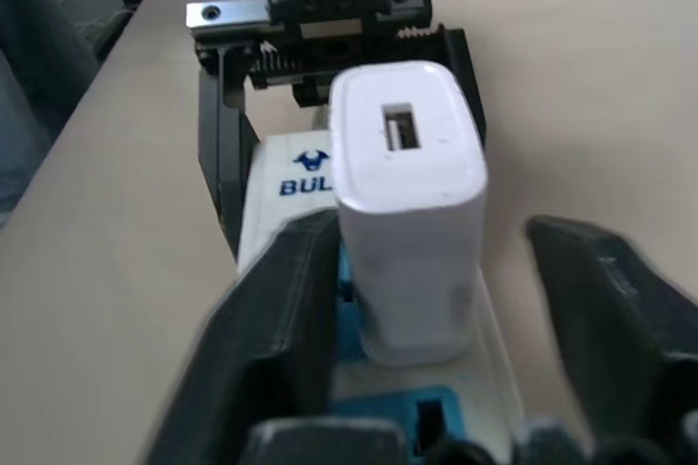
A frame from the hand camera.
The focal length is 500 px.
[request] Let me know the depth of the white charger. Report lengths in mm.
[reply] 75 millimeters.
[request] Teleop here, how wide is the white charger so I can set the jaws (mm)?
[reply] 23 millimeters.
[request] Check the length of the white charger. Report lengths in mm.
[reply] 60 millimeters.
